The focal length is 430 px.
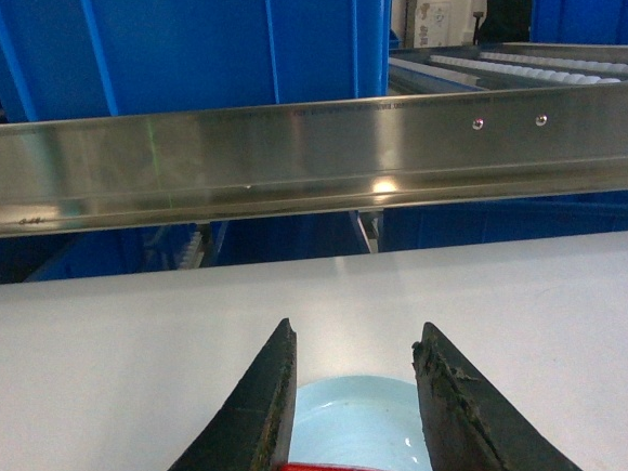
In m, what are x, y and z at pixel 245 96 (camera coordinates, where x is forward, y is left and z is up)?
(0.368, 0.058, 0.117)

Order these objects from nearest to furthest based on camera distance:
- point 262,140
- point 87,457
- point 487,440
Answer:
point 487,440 < point 87,457 < point 262,140

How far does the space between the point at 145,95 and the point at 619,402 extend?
1.477ft

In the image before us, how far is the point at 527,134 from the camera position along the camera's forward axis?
0.397 meters

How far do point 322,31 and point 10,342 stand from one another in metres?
0.397

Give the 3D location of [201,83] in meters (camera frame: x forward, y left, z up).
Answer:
(0.362, 0.093, 0.126)

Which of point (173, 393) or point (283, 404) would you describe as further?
point (173, 393)

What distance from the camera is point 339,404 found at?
1.069 ft

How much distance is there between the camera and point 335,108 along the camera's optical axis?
1.207 ft

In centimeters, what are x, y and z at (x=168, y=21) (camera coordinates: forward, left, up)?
(33.8, 11.3, 16.7)

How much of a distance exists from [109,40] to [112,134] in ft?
0.242

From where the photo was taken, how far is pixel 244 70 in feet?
1.175

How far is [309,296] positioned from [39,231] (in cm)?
26.1

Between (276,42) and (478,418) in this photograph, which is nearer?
(478,418)

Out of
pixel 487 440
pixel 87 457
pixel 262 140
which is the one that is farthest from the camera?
pixel 262 140

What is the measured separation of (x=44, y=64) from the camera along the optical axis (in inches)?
13.74

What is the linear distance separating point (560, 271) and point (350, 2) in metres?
0.346

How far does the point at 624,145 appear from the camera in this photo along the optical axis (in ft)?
1.354

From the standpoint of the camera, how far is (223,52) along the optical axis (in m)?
0.351

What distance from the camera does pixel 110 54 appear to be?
348 millimetres

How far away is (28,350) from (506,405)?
44.5 cm

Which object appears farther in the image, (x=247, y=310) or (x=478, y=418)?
(x=247, y=310)

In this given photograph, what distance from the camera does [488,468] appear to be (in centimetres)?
6.6
